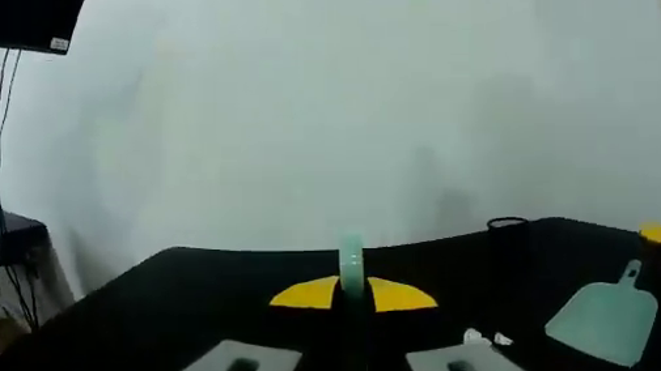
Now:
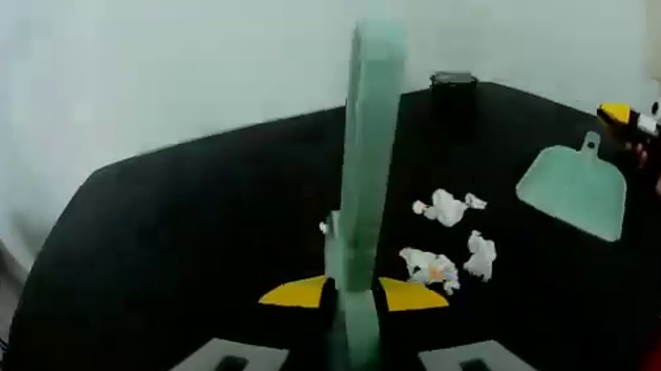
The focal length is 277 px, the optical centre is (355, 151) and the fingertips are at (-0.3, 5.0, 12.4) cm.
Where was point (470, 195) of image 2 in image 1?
[499, 334]
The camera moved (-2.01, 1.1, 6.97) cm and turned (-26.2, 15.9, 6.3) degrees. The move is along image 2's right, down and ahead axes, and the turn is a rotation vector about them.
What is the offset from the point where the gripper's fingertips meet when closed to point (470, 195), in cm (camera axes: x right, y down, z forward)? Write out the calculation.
Match in image 1: (499, 334)
Lens distortion: too large to triangulate
Depth by eye ~ 28.2 cm
Right of the camera ~ 12.5 cm
Down from the camera ~ 4.8 cm
Offset = (right, down, depth) - fingertips = (12.5, 4.8, 28.2) - (-0.3, 5.0, 12.4) = (12.8, -0.2, 15.8) cm
Between the fingers? no
